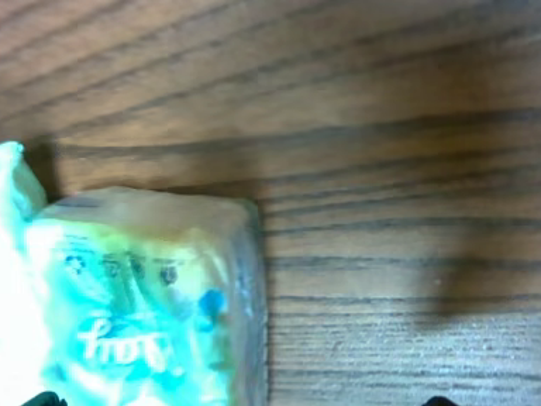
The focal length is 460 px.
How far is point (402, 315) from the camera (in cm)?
11.1
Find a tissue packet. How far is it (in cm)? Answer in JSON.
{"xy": [147, 261], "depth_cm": 9.3}
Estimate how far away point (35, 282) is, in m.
0.105
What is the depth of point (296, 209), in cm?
10.8
